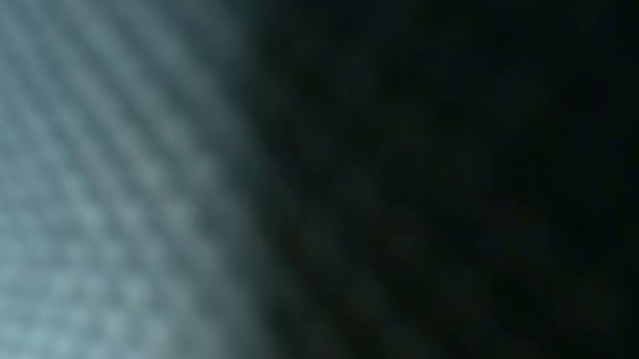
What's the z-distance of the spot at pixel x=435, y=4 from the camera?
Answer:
Maybe 0.6 in.
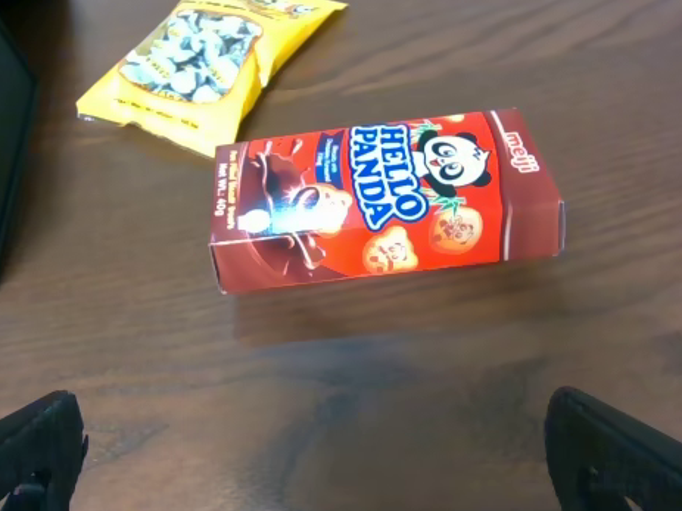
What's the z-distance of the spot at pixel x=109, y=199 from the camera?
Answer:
Maybe 10.2 in.
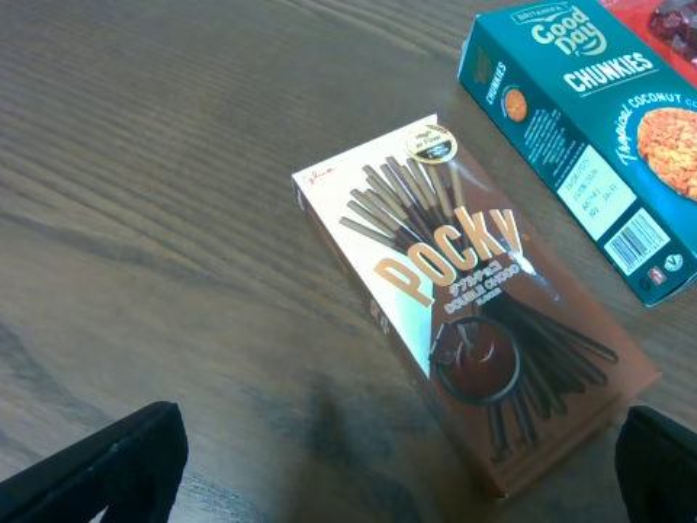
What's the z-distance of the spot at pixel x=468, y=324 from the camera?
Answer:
Maybe 6.7 in.
